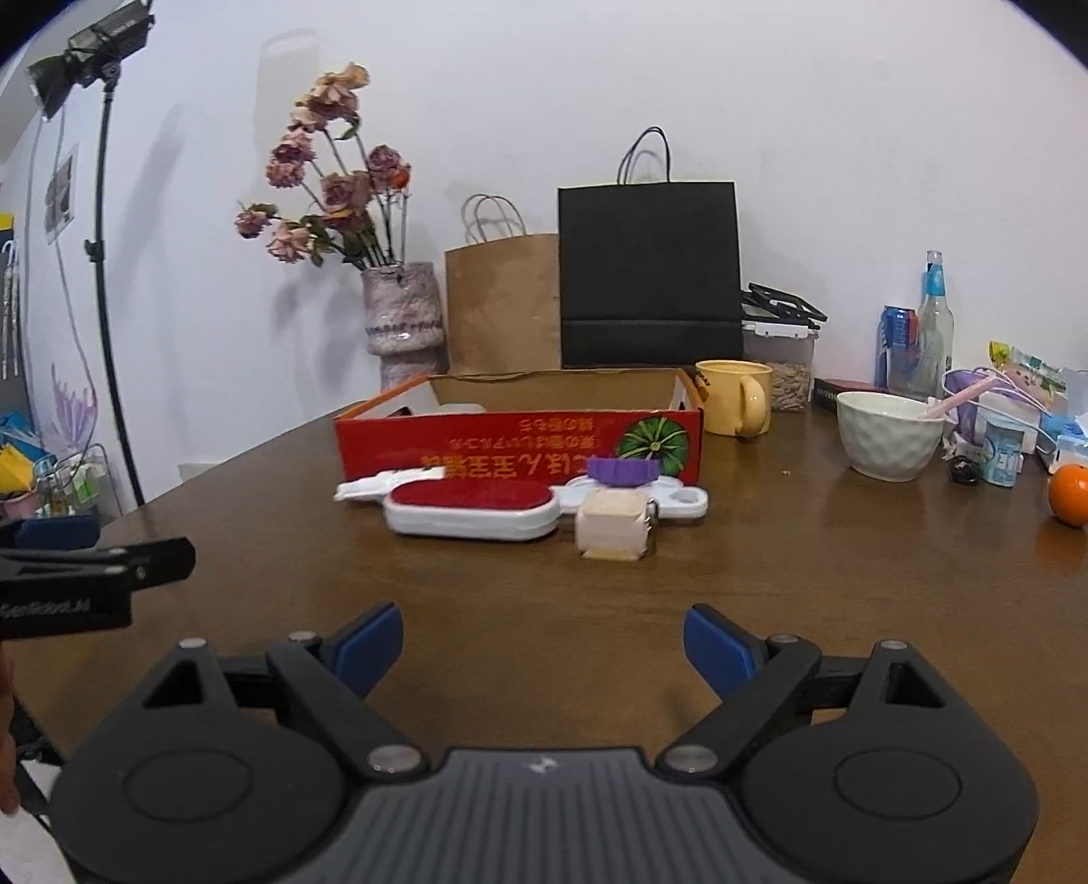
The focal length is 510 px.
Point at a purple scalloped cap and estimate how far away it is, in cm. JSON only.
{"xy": [623, 471], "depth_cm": 37.0}
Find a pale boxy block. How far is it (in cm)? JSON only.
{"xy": [613, 528], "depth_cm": 31.2}
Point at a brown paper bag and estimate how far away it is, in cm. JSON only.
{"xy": [504, 307], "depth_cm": 75.2}
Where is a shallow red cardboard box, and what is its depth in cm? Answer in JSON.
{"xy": [517, 446], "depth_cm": 42.1}
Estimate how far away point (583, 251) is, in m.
0.652
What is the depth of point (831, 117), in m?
0.543
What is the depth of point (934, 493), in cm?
37.5
